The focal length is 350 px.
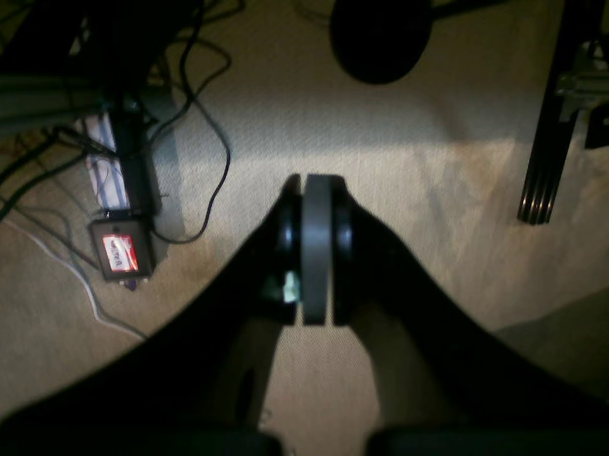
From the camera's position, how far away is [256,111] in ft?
1.24

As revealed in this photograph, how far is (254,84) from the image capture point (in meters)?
0.37

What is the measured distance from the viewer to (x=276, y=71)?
365 mm

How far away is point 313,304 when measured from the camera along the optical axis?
0.305ft

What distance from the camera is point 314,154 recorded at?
40.3cm

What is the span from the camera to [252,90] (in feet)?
1.21
